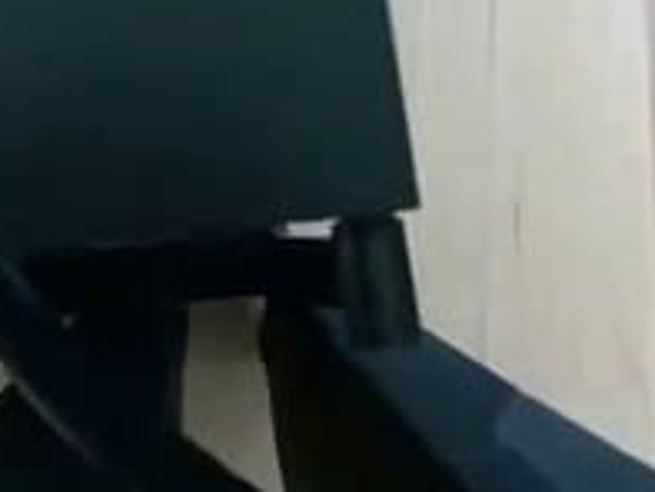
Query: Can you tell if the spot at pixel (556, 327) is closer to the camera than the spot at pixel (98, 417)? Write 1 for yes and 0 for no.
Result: 0
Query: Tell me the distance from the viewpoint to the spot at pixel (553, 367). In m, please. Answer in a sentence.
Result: From the lens, the spot at pixel (553, 367) is about 0.112 metres away.
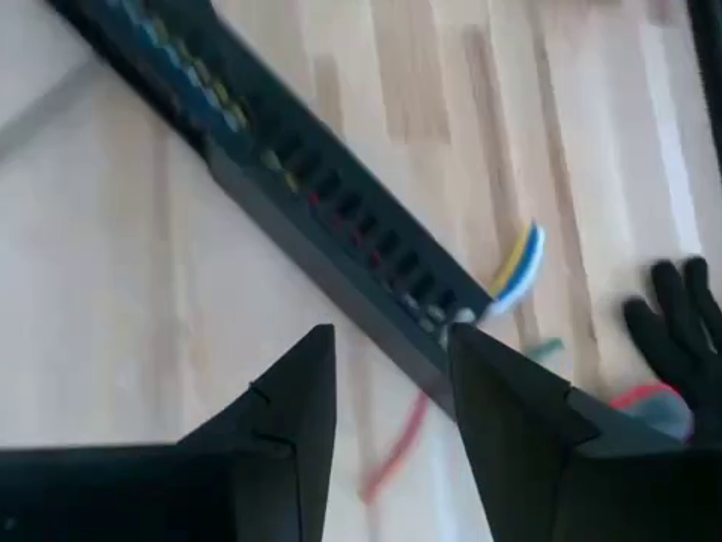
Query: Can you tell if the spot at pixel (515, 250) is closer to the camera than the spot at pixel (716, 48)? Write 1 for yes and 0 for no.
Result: 1
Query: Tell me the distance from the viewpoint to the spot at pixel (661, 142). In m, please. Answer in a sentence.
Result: From the lens, the spot at pixel (661, 142) is about 0.390 metres away.
